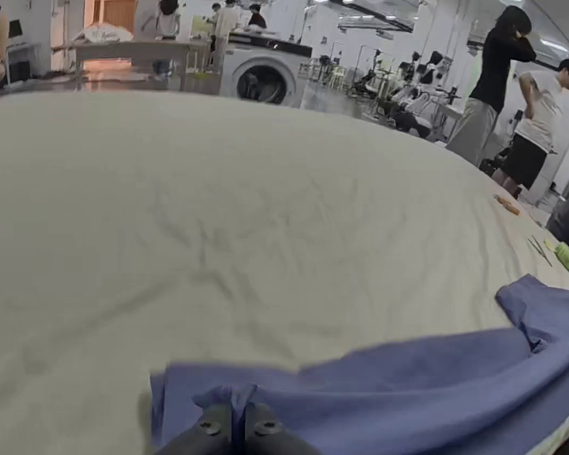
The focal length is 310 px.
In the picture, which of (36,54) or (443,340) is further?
(36,54)

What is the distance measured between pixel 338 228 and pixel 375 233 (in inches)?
2.48

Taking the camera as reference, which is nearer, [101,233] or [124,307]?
[124,307]

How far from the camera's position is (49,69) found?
14.146 ft

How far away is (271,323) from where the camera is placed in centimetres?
25.7

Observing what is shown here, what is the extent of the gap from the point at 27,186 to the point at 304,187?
431 mm

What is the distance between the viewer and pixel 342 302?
0.303 meters

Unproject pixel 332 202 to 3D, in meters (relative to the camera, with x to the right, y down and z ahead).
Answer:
(0.077, -0.041, 0.488)

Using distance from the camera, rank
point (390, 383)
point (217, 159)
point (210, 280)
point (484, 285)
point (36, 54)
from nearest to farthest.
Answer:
point (390, 383), point (210, 280), point (484, 285), point (217, 159), point (36, 54)

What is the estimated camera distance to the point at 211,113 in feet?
2.583

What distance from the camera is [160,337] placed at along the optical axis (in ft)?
0.701

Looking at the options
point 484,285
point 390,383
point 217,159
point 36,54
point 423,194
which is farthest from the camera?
point 36,54

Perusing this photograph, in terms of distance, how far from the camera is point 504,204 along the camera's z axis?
880mm

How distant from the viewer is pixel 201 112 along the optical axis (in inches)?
30.88

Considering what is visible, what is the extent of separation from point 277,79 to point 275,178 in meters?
1.864

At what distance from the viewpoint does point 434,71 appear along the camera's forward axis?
14.249ft

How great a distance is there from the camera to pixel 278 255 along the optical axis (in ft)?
1.115

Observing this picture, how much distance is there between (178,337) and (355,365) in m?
0.147

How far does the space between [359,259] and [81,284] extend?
0.312 meters

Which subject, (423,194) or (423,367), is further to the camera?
(423,194)

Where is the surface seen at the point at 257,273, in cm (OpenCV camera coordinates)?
(-2.7, 4.6, 30.6)

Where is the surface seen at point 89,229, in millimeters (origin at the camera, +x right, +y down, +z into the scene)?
(-213, -4, 292)

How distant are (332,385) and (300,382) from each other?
1.13 inches
